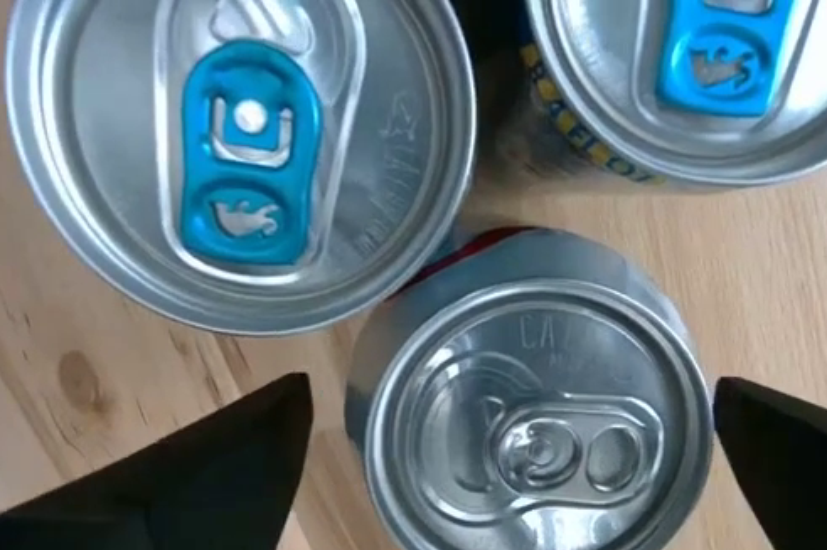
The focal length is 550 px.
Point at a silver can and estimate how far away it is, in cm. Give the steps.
Position in the image: (529, 409)
Opposite edges: (400, 542), (660, 294)
Apparent span = √((660 - 400)² + (542 - 294)²) = 359 px
Physical span ≈ 5.7 cm
Distance = focal length × physical span / apparent span = 550 × 5.7 / 359 = 8.7 cm
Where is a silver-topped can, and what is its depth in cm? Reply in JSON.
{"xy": [706, 93], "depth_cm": 6.5}
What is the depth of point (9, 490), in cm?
25.2
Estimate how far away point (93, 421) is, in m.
0.25
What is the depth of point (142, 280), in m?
0.07
